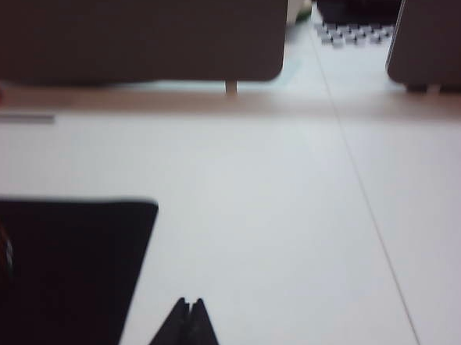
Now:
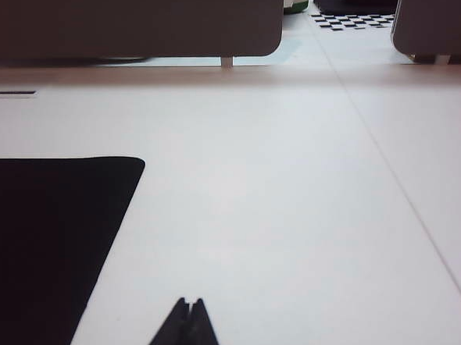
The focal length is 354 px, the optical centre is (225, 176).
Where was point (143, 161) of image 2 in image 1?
[156, 206]
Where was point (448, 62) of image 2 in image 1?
[439, 93]
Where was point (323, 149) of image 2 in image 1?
[315, 192]
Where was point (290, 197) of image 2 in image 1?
[284, 243]
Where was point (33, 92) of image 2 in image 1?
[50, 117]
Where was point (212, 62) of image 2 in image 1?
[217, 86]
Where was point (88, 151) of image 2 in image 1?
[107, 188]
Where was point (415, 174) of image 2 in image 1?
[394, 222]
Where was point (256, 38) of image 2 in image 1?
[259, 67]
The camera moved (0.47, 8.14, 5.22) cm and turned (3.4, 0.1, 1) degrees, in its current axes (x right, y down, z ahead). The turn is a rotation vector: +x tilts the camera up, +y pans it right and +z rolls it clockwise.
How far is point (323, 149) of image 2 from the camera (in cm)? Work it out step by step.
In image 1: (315, 192)
Lens distortion: small
Without the rotation = (315, 192) rotated by (-3.4, -0.1, -1) degrees = (315, 212)
Disparity in y = 212 - 149 = 63 px
Pixels from centre = 212 - 176 = 36 px
Depth = (focal length × move down - pixels from centre × move ahead) / disparity = (354 × 8.14 - 36 × 5.22) / 63 = (2881.56 - 187.92) / 63 = 2693.64 / 63 = 42.8 cm
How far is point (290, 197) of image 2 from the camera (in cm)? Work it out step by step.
In image 1: (284, 243)
Lens distortion: small
Without the rotation = (284, 243) rotated by (-3.4, -0.1, -1) degrees = (285, 264)
Disparity in y = 264 - 197 = 67 px
Pixels from centre = 264 - 176 = 88 px
Depth = (focal length × move down - pixels from centre × move ahead) / disparity = (354 × 8.14 - 88 × 5.22) / 67 = (2881.56 - 459.36) / 67 = 2422.2 / 67 = 36.2 cm
